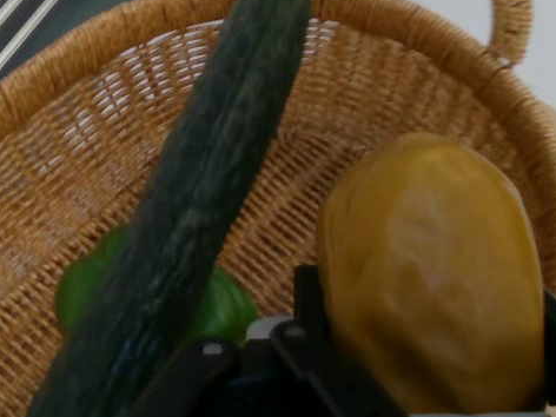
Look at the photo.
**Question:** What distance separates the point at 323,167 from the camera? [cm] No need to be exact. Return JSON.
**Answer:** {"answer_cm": 39}

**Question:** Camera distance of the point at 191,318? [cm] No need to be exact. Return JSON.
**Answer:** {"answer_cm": 26}

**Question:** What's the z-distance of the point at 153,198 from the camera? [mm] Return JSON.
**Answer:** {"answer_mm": 264}

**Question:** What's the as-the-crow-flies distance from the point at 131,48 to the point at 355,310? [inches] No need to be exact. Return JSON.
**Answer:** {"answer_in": 11}

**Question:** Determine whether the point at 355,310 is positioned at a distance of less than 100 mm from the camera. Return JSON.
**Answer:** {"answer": false}

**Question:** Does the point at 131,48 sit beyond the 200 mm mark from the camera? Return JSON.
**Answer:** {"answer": true}

